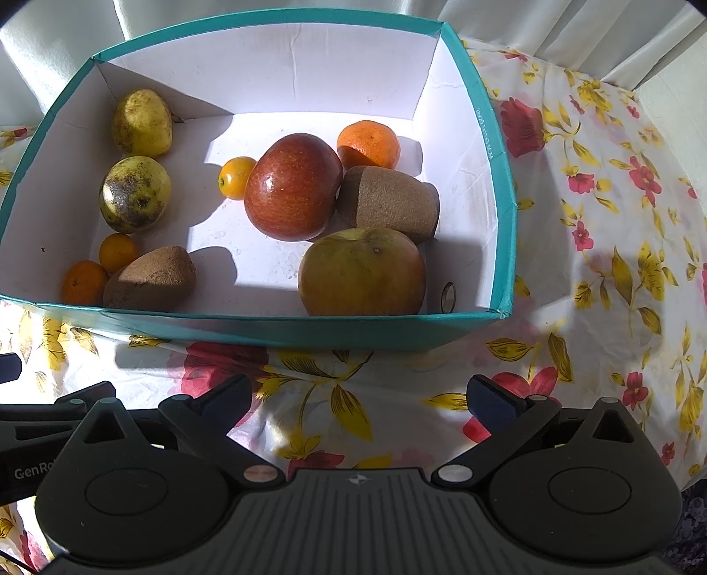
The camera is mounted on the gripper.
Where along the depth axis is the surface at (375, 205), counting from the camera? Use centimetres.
19.5 centimetres.
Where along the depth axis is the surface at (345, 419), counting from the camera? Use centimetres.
19.6 centimetres.
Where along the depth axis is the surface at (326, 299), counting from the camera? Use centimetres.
15.8 centimetres.
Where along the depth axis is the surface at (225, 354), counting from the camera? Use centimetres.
20.0 centimetres.
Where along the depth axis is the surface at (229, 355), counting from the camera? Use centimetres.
20.0 centimetres.
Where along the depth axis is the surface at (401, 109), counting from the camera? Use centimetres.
24.6 centimetres.
